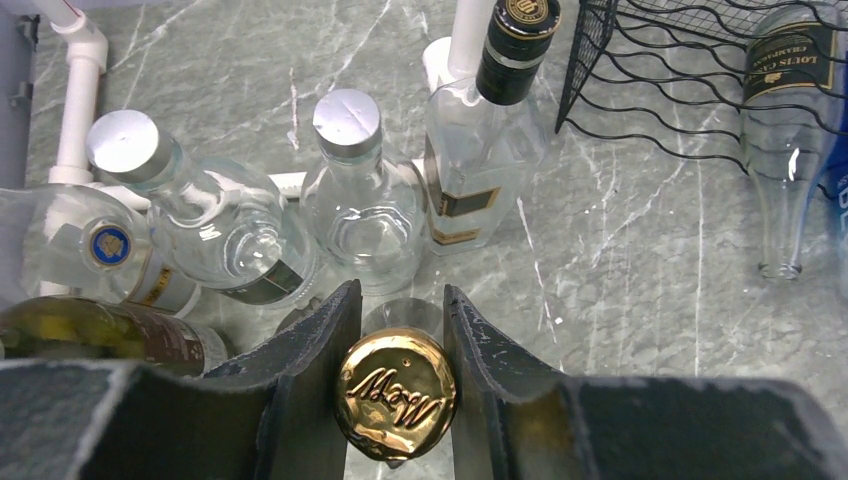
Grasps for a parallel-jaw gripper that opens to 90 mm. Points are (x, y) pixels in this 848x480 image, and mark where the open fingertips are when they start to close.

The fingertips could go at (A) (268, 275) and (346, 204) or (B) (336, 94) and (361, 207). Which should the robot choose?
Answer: B

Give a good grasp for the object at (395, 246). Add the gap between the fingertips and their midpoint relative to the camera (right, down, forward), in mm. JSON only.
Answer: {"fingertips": [[285, 170], [419, 131]], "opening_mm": 76, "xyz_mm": [-38, -50, 237]}

